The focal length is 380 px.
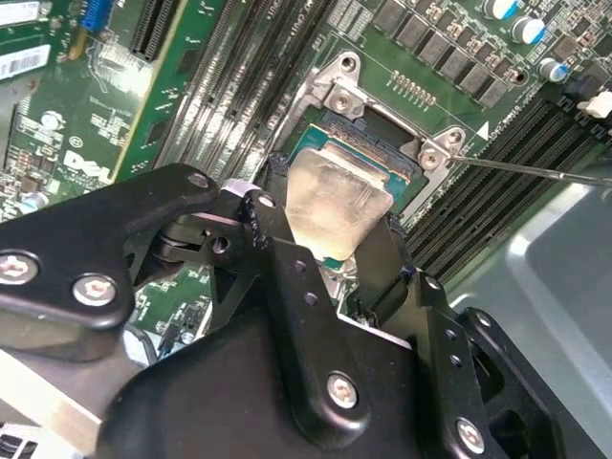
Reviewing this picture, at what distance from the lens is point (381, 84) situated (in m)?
0.150

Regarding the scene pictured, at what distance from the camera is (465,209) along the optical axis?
0.590ft

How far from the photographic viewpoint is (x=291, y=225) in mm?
151

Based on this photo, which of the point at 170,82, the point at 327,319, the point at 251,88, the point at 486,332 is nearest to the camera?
the point at 327,319

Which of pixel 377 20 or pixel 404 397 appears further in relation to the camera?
pixel 377 20

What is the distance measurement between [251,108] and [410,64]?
0.211 feet

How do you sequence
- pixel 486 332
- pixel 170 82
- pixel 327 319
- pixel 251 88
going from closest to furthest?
pixel 327 319 → pixel 486 332 → pixel 170 82 → pixel 251 88

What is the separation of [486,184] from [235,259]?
4.91 inches

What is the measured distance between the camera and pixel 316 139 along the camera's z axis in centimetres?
13.5

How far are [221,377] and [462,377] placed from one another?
2.04 inches

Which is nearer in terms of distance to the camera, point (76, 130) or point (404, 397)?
point (404, 397)

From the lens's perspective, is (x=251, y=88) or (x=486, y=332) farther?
(x=251, y=88)

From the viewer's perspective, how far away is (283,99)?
0.499ft

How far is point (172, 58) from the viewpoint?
0.119 meters

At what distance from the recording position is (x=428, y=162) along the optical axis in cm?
16.3

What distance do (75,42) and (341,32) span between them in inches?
3.70

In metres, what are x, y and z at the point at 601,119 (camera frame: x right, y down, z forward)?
(0.115, -0.042, 0.145)

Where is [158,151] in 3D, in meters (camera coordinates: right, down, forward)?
(-0.061, -0.032, 0.159)

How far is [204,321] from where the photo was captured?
0.737 feet

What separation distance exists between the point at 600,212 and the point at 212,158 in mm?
170

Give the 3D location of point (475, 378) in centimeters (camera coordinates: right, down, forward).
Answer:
(3.8, 3.3, 8.3)

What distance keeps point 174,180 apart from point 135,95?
7.6 cm

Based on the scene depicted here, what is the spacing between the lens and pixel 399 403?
2.92 inches
